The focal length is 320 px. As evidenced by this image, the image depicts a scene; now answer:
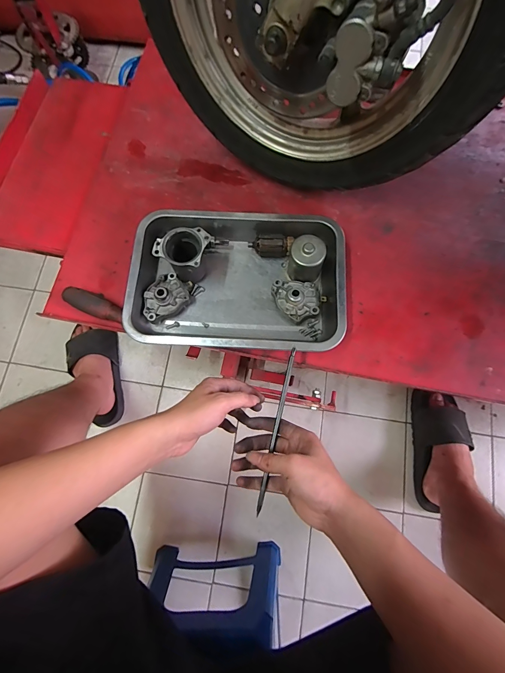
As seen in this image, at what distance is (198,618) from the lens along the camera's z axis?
0.49 metres

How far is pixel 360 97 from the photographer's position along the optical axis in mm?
311

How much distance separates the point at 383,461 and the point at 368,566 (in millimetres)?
498

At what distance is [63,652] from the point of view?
316mm

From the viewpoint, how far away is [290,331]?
18.93 inches

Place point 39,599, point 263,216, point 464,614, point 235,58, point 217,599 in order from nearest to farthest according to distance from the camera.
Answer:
point 464,614, point 39,599, point 235,58, point 263,216, point 217,599

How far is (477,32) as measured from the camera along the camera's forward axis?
288mm

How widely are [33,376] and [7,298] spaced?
0.797ft

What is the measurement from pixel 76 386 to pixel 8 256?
1.705 ft

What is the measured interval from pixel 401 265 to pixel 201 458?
1.931ft

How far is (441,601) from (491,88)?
18.50 inches

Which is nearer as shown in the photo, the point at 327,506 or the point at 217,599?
the point at 327,506

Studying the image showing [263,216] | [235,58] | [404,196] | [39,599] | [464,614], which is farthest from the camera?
[404,196]

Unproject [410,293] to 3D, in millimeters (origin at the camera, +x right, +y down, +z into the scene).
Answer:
(248, -67, 503)

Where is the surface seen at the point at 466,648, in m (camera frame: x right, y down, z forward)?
(0.160, 0.233, 0.239)

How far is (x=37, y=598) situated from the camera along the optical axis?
307mm

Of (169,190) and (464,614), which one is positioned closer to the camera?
(464,614)

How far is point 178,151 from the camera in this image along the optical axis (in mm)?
568

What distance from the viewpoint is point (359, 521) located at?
315mm

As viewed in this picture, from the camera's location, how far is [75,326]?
0.82m

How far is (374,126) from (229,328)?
0.33 metres

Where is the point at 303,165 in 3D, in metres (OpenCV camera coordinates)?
(0.077, -0.256, 0.479)

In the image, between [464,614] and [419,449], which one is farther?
[419,449]
